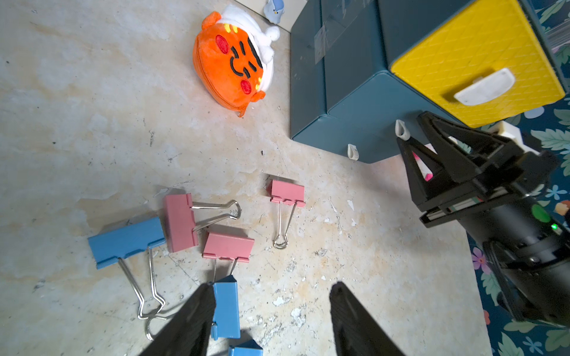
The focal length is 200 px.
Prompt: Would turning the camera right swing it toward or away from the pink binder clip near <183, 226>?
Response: Away from

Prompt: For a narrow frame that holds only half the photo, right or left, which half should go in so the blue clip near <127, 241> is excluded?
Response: Right

